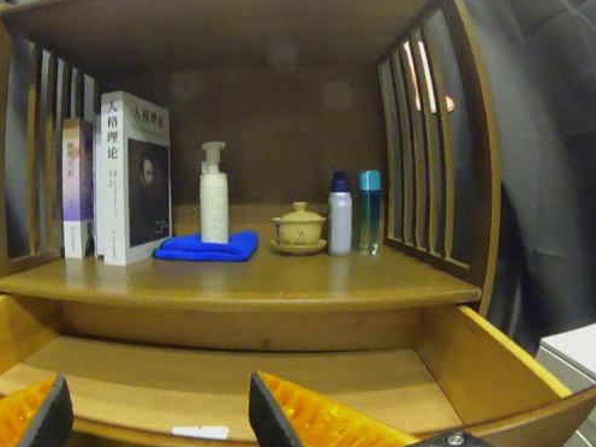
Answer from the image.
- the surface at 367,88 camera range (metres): 0.72
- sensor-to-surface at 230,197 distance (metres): 0.72
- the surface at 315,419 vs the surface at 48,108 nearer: surface at 315,419
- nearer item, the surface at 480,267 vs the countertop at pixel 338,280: surface at 480,267
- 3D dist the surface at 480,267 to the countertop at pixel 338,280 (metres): 0.16
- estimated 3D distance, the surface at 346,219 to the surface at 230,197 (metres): 0.24
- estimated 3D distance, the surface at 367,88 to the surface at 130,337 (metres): 0.64
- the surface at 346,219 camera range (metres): 0.60
